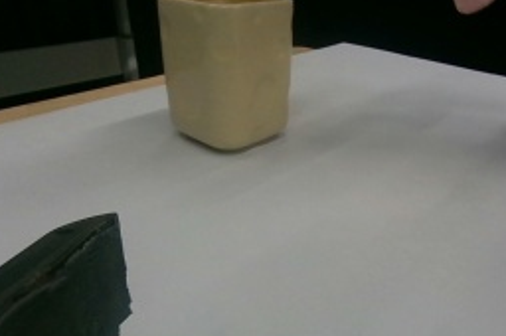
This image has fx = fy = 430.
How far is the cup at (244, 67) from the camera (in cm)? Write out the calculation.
Actual size ~ 9.8 cm
Edge pixels: (165, 73), (290, 65)
Size in pixels = sqrt((290 - 165)**2 + (73 - 65)**2) = 125 px
Depth = focal length * actual size / size in pixels = 430 * 9.8 / 125 = 33.7 cm
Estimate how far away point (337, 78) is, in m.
0.543
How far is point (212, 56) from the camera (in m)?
0.304
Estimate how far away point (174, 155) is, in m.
0.340
